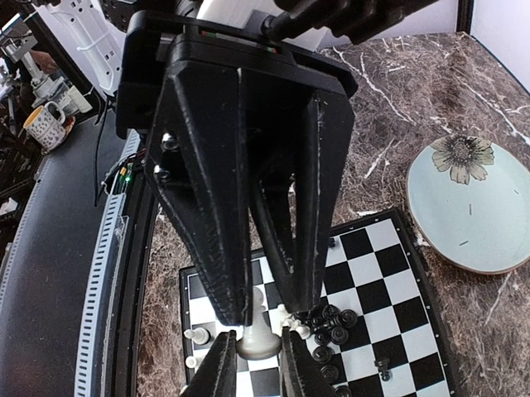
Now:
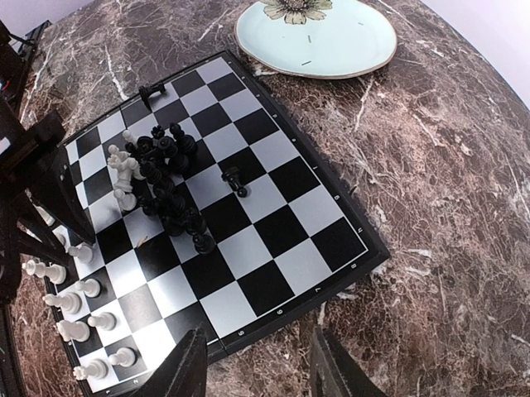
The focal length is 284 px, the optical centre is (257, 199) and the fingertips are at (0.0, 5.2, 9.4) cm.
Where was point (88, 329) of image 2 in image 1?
out of view
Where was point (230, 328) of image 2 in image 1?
out of view
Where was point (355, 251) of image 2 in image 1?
out of view
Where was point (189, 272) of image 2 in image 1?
out of view
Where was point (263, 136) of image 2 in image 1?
[414, 326]
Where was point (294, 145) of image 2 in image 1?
[436, 341]
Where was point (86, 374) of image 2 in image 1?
out of view
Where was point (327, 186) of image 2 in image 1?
[449, 382]
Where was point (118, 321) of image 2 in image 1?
out of view
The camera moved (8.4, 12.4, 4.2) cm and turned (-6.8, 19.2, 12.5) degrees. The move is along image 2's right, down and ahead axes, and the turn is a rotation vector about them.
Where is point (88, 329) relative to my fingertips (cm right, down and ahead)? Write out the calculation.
In image 1: out of view, so can't triangulate
Depth ≈ 19.2 cm
Right of the camera ≈ -14.2 cm
Down from the camera ≈ 11.0 cm
From the fingertips = (right, down, depth) - fingertips = (-14.2, 11.0, 19.2) - (0.0, 5.2, 9.4) = (-14.2, 5.8, 9.8) cm
Is that point where the fingertips would close? no
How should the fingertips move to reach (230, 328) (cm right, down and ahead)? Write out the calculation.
In image 1: out of view, so can't triangulate
Depth ≈ 18.9 cm
Right of the camera ≈ -1.9 cm
Down from the camera ≈ 9.3 cm
From the fingertips = (right, down, depth) - fingertips = (-1.9, 9.3, 18.9) - (0.0, 5.2, 9.4) = (-1.9, 4.1, 9.5) cm
Is that point where the fingertips would close? no
